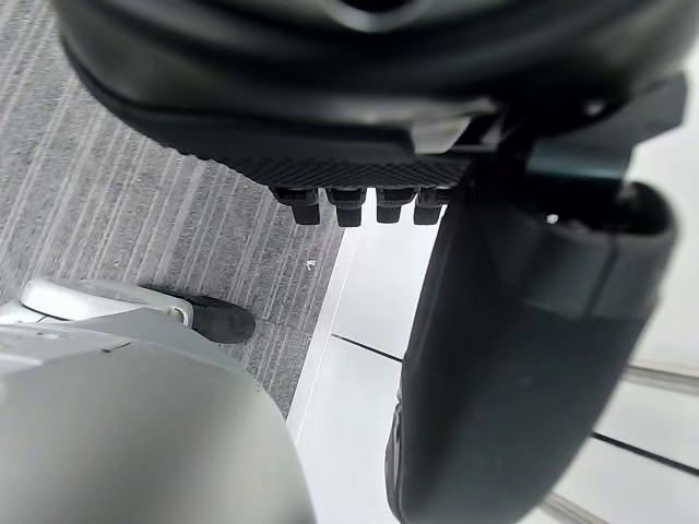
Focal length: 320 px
Prompt: From where the camera sits, does the surface at (213, 186) lie nearer than the surface at (425, 392)?
(A) Yes
(B) No
Response: (B)

Prompt: Is the surface at (260, 377) less than 50 inches away from where the picture was taken?
(A) No
(B) Yes
Response: (B)

Prompt: What depth does the camera see the grey striped floor seen at (141, 219) at?
(A) 32.9 inches
(B) 12.3 inches
(C) 20.1 inches
Response: (C)

Prompt: Distance of the surface at (220, 332) from the lens?
(A) 20.8 inches
(B) 11.2 inches
Response: (A)

Prompt: Checking: how far is the surface at (220, 332) from the grey striped floor seen at (141, 219)?
(A) 8.5 inches
(B) 5.2 inches
Response: (A)

Prompt: How far is the surface at (213, 186) from the surface at (203, 202)?
(A) 0.3 inches
(B) 0.7 inches
(C) 1.3 inches
(D) 0.2 inches
Response: (C)

Prompt: the camera and the surface at (238, 297) more than 50 inches apart?
(A) Yes
(B) No
Response: (B)

